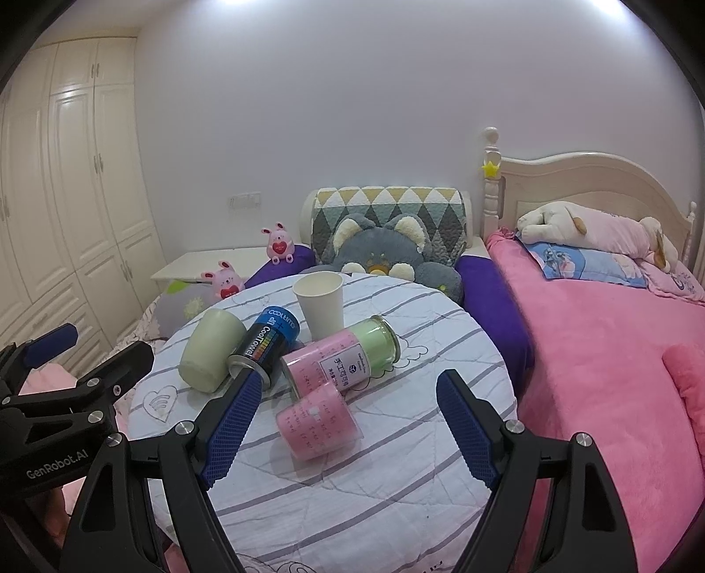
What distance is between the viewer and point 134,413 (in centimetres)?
27.8

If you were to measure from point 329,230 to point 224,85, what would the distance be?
3.473 feet

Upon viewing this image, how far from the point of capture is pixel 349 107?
39.31 inches

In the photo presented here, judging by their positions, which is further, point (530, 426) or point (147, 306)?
point (147, 306)

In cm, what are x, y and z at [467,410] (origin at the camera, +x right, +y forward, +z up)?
(4.3, 8.6, -3.9)

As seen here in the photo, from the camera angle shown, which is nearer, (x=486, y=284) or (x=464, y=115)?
(x=486, y=284)

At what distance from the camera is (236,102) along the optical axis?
106.4 cm

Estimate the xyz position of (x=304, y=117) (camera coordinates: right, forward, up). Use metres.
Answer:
(-0.207, 1.066, 0.879)

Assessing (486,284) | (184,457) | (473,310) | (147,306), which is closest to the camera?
(184,457)

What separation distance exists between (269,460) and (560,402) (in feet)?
1.773

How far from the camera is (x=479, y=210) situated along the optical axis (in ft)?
3.644

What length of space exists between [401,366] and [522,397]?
47.2 centimetres

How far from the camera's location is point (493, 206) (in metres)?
1.057

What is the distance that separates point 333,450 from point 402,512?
0.296ft

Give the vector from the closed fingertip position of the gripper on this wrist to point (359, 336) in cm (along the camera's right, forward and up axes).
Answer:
(1.2, 17.6, -0.2)

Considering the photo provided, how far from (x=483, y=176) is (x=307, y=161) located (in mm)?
835

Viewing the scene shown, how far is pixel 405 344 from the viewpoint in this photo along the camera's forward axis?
37.6 cm

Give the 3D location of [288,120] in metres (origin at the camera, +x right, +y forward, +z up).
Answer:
(-0.289, 1.089, 0.883)

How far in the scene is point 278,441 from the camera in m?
0.259

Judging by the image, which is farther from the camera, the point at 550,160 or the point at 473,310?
the point at 550,160

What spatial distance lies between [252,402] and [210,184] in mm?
1676

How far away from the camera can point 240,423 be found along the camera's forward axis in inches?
3.61

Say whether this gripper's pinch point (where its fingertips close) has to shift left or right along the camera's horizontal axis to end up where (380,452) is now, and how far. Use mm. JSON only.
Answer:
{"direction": "right", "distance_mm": 32}

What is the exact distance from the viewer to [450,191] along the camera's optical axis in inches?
41.61

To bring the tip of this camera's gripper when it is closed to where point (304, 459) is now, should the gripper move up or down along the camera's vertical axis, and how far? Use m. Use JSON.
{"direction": "down", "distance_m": 0.113}

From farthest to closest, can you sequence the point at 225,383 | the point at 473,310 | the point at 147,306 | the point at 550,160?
the point at 147,306, the point at 550,160, the point at 473,310, the point at 225,383

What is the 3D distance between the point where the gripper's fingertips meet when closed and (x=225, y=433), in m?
0.067
